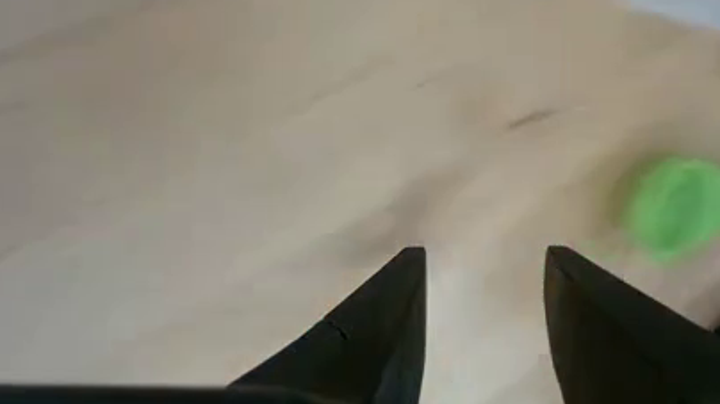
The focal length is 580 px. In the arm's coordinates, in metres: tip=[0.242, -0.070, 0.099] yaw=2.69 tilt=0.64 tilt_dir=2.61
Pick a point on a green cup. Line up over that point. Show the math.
Green cup: at (683, 203)
Going straight down, the gripper lands at: (273, 129)
Error right in the image ≈ 0.222 m
Error up in the image ≈ -0.084 m
Image right, in the arm's axes = (cos(yaw), sin(yaw)) = (cos(2.69), sin(2.69)) = (-0.900, 0.436)
Image up, in the arm's axes = (-sin(yaw), cos(yaw)) = (-0.436, -0.900)
Move = error right × image right + error up × image up = 0.222 × (-0.900, 0.436) + (-0.084) × (-0.436, -0.900) = (-0.163, 0.172) m
Goal = tip + move = (0.242, -0.070) + (-0.163, 0.172) = (0.079, 0.102) m
Distance to move = √((-0.163)² + 0.172²) = 0.237 m
Lined up to begin with (within 0.02 m)? 0.237 ≥ 0.02, so no
